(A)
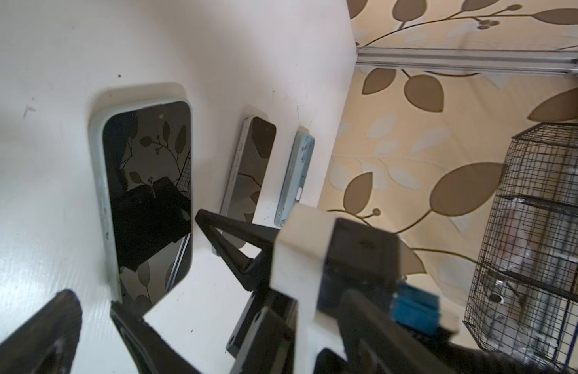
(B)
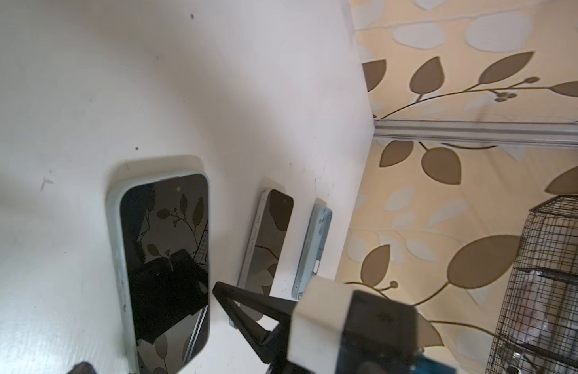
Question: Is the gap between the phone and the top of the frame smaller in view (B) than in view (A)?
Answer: No

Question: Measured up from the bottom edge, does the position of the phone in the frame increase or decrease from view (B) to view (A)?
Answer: Increase

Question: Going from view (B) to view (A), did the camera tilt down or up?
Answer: Down

